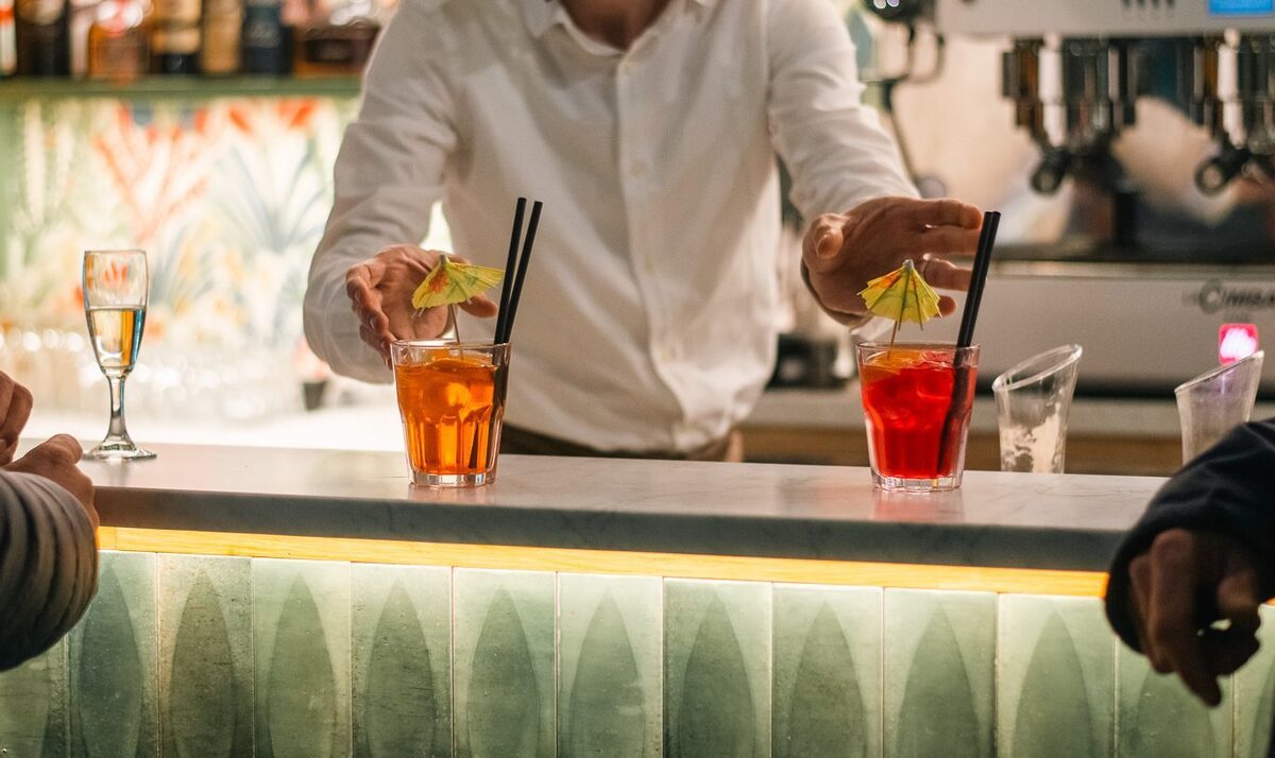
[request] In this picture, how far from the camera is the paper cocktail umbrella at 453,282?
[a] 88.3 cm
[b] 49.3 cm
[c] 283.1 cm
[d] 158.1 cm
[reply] [d]
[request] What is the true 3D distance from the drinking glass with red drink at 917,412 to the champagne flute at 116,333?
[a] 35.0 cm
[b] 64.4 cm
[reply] [b]
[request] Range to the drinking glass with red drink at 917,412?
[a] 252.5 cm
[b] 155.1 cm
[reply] [b]
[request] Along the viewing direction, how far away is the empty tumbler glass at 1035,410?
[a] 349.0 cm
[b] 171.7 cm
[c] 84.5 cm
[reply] [b]
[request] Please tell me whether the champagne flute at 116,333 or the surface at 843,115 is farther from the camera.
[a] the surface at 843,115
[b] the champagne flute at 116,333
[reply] [a]
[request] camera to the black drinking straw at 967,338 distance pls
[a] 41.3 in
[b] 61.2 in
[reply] [b]
